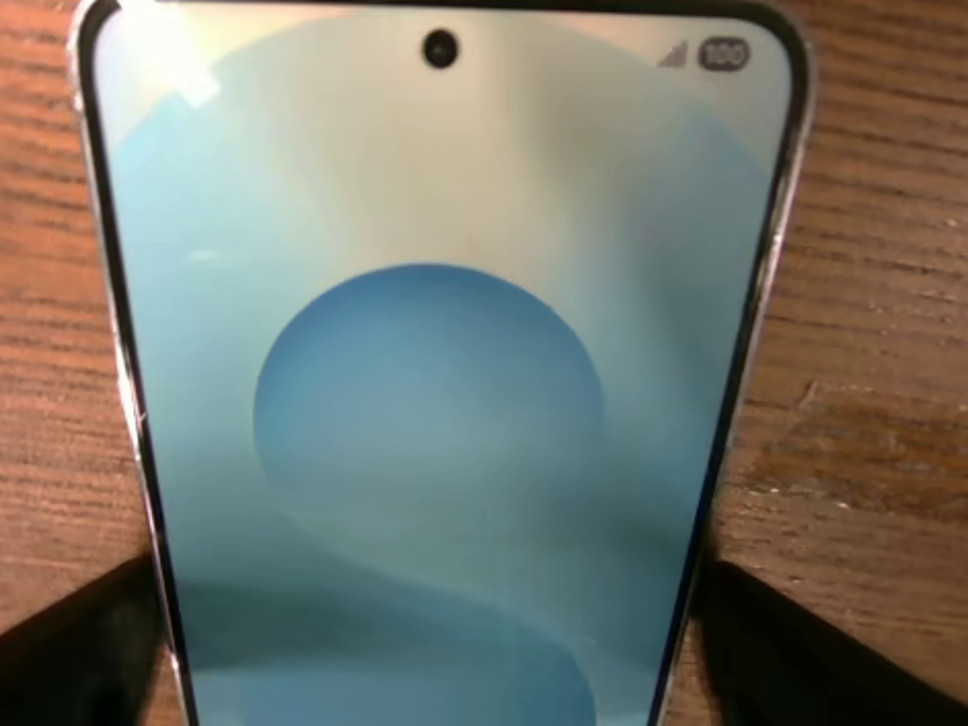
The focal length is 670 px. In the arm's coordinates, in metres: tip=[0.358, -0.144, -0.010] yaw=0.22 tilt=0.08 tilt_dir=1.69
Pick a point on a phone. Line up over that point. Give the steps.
Phone: pixel (444, 188)
Where the gripper would land: (437, 593)
Gap right in the image ~ 0.000 m
Gap up in the image ~ 0.056 m
Image right, in the arm's axes = (cos(yaw), sin(yaw)) = (cos(0.22), sin(0.22)) = (0.976, 0.218)
Image up, in the arm's axes = (-sin(yaw), cos(yaw)) = (-0.218, 0.976)
Move = gap right * image right + gap up * image up = 0.000 * (0.976, 0.218) + 0.056 * (-0.218, 0.976) = (-0.012, 0.055) m
New position = tip + move = (0.358, -0.144) + (-0.012, 0.055) = (0.346, -0.089) m
Length of the move = sqrt((-0.012)**2 + 0.055**2) = 0.056 m
Lined up to begin with (within 0.02 m)? 0.056 >= 0.02, so no
